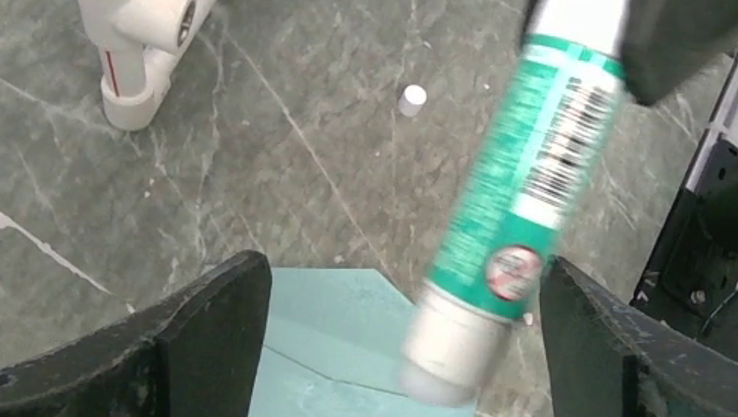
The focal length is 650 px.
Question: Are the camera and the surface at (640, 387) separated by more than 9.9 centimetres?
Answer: no

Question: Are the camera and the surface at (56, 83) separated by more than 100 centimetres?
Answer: no

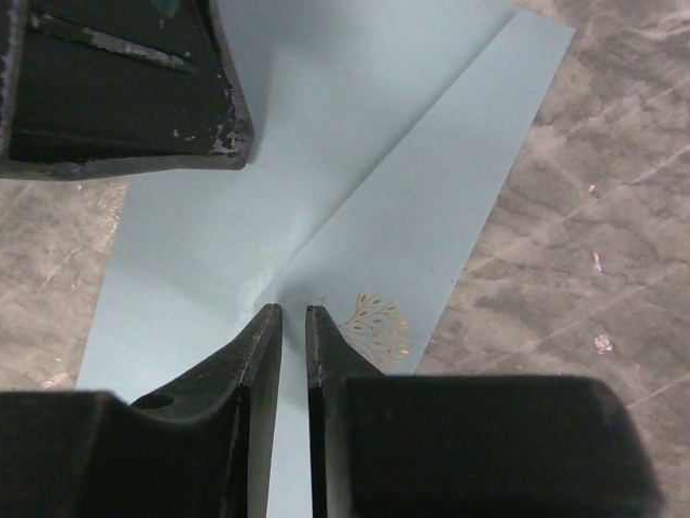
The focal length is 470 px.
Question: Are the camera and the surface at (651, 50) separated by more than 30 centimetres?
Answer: no

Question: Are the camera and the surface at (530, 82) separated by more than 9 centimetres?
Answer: yes

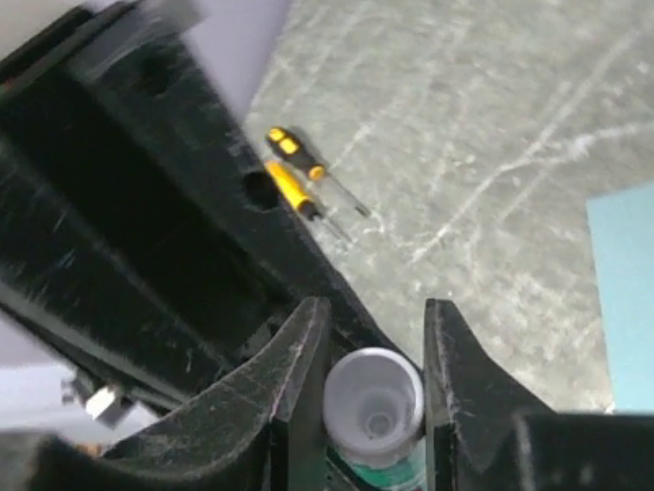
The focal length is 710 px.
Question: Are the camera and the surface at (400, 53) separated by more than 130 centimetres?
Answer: no

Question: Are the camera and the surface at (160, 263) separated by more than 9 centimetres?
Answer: yes

